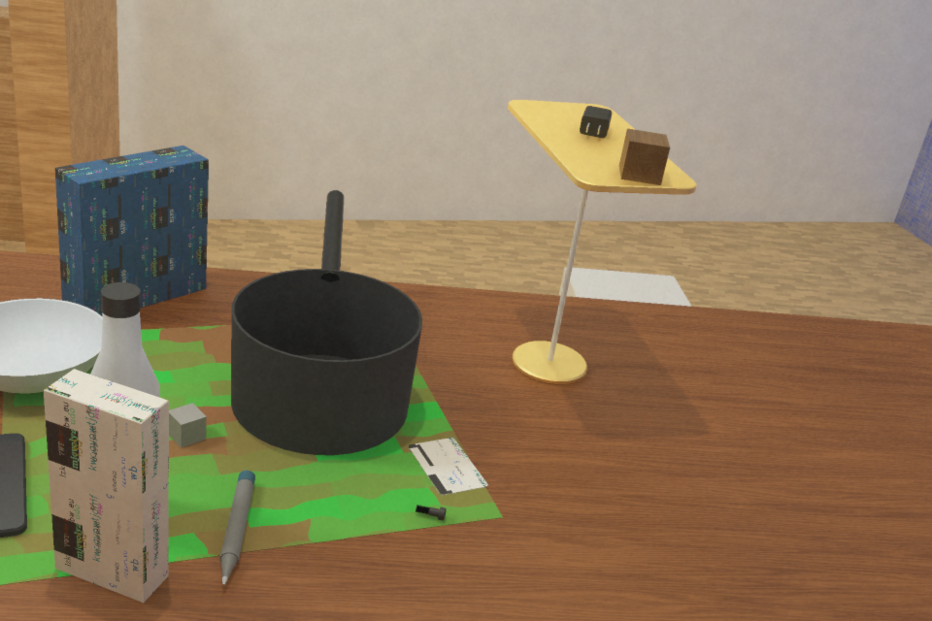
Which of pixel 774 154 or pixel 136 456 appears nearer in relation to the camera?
pixel 136 456

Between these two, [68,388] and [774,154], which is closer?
[68,388]

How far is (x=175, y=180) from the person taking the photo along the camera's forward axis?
1.218 meters

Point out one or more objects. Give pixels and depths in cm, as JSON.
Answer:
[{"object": "pot", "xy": [325, 330], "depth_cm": 120.0}, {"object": "card", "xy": [448, 466], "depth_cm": 106.4}]

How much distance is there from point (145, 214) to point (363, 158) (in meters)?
2.499

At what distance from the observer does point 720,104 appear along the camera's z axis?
4.002 metres

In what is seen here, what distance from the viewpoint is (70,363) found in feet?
3.692

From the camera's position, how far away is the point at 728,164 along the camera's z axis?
13.626ft

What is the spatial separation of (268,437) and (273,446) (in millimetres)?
11

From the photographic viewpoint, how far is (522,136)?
3.814 m

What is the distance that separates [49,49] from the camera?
223.3cm

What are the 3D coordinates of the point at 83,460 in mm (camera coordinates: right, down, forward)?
(-297, 117, 797)

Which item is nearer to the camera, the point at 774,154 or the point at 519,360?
the point at 519,360

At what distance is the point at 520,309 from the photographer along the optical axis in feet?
4.590

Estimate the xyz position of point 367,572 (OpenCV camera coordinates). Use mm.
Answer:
(-88, 234, 912)

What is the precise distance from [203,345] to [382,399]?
10.87 inches

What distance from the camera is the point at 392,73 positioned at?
11.631 feet

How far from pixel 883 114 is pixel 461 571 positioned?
153.68 inches
